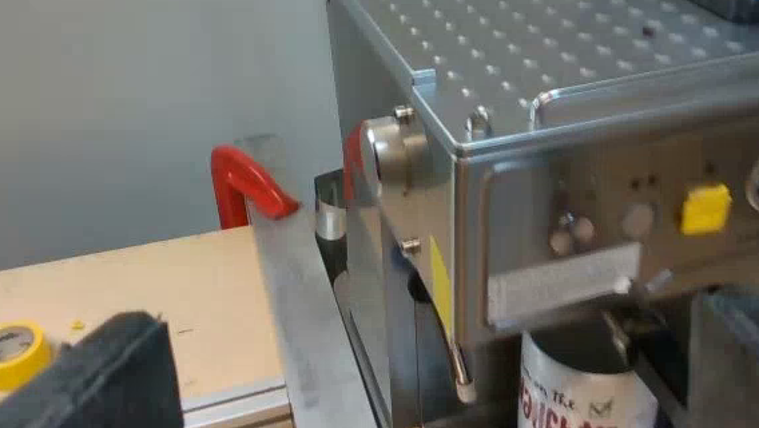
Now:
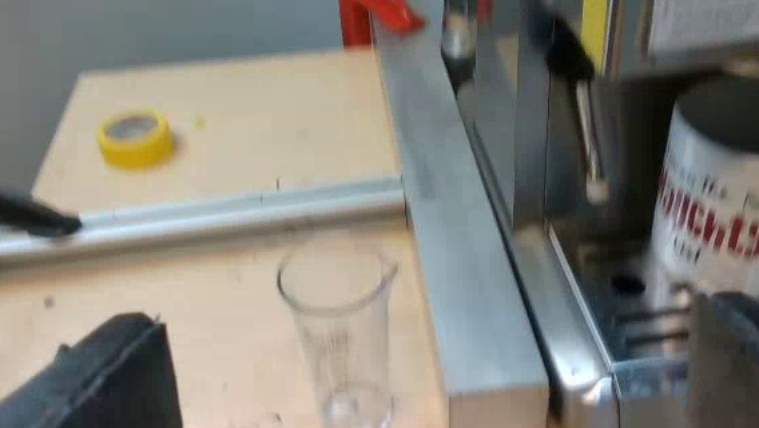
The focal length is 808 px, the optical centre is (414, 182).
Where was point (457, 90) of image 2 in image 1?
[333, 279]
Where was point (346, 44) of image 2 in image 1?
[223, 227]
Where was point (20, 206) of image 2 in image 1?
out of view
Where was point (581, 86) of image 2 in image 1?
hidden
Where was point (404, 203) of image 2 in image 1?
[289, 409]
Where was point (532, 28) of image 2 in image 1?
[395, 256]
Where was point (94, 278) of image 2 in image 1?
out of view
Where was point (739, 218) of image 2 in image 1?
[587, 425]
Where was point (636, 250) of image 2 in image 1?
out of view
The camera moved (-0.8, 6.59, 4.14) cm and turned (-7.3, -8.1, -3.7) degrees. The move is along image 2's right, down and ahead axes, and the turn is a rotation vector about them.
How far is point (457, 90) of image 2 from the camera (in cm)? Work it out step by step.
Same point in image 1: (333, 279)
Lens distortion: small
With the camera's turn undone = (333, 279) rotated by (7.3, 8.1, 3.7) degrees = (445, 174)
Parallax in y = 174 - 90 = 84 px
Pixels from centre = 174 - 182 = -8 px
Depth = (focal length * move down - pixels from centre * move ahead) / parallax = (808 * 6.59 - (-8) * 4.14) / 84 = (5324.72 - (-33.12)) / 84 = 5357.84 / 84 = 63.8 cm
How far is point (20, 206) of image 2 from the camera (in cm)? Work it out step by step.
Same point in image 1: out of view, so can't triangulate
Depth ~ 54.9 cm
